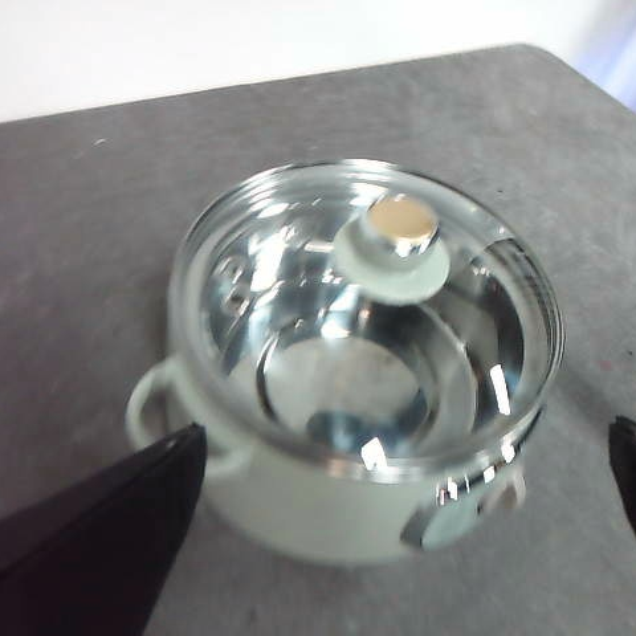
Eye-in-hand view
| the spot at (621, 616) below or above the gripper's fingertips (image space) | below |
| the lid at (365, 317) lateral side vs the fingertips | left |
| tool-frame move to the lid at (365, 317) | left 0.036 m, down 0.101 m and forward 0.351 m |
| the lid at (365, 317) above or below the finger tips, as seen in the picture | above |
